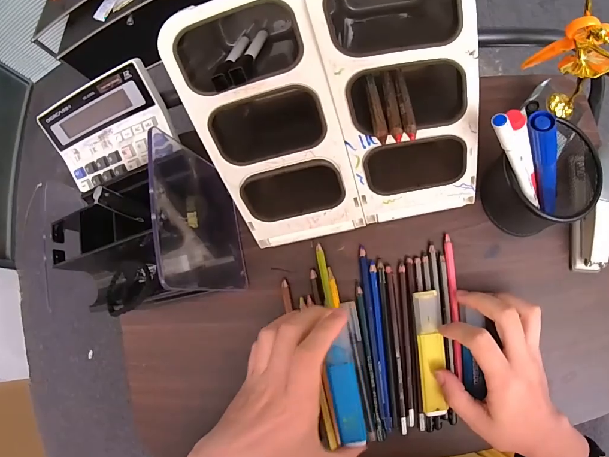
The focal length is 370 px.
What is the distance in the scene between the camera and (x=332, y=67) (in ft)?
0.75

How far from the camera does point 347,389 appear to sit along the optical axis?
0.29m

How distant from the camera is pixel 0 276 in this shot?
1.53 meters

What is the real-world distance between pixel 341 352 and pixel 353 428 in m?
0.07

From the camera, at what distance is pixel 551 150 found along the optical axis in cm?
22.9

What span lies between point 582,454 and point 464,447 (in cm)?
12.9

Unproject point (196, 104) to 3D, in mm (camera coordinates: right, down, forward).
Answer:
(-79, -90, 250)

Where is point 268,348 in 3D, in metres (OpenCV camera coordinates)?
(-0.028, 0.090, 0.271)

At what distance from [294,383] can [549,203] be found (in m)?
0.27

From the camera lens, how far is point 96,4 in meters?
1.11

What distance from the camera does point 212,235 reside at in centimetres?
39.6

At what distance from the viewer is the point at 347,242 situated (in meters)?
0.36

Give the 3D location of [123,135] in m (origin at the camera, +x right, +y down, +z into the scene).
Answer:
(-0.197, -0.102, 0.357)

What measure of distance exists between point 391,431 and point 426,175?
24.4cm

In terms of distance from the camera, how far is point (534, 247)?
0.32 meters

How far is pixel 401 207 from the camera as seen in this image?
1.068 feet
